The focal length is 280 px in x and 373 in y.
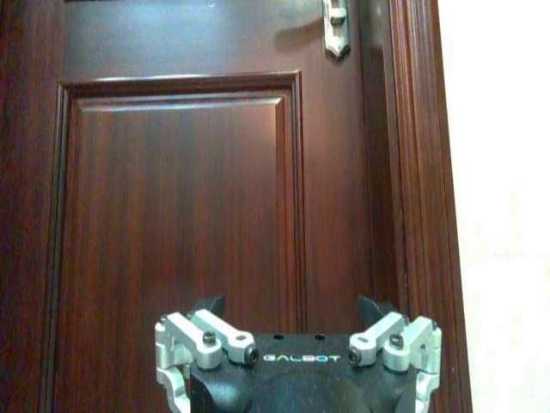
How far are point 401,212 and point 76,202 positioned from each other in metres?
0.534

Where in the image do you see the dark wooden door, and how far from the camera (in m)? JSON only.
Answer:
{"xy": [180, 216], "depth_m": 0.484}

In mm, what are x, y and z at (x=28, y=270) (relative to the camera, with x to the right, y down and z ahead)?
(-419, 77, 468)

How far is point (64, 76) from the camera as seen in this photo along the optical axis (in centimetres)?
50.6

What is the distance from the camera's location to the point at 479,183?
15.40 inches

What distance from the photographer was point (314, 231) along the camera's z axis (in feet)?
1.577

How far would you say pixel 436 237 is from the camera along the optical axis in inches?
14.74

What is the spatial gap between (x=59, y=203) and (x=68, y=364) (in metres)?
0.203

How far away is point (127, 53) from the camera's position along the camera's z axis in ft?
1.680

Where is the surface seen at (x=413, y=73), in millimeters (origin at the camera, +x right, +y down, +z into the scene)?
(197, -148, 403)

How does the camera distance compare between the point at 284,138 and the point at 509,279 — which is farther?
the point at 284,138

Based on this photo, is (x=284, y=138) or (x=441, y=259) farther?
(x=284, y=138)

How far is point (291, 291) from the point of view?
1.548ft

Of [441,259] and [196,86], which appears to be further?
[196,86]

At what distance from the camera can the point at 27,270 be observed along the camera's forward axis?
1.536 feet

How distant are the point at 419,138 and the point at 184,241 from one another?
0.389 meters

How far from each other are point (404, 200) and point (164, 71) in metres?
0.440

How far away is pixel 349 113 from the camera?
0.500m
